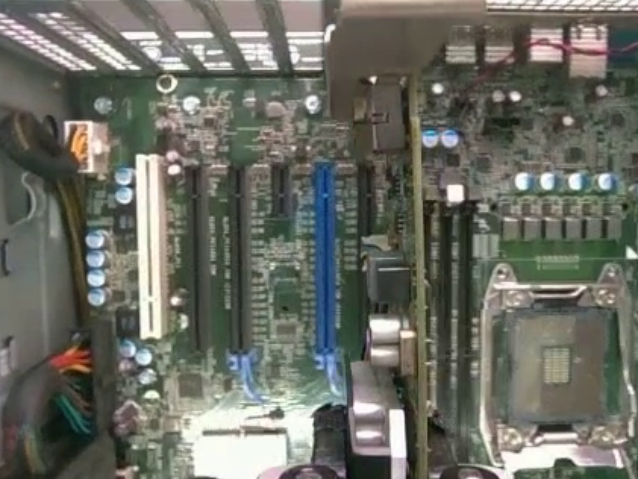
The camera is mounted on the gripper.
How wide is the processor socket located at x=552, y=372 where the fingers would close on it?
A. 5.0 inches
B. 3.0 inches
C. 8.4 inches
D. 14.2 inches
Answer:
B
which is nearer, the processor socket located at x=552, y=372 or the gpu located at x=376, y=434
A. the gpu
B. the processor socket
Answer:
A
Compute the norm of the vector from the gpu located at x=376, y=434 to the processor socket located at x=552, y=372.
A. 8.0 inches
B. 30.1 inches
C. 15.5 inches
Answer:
A
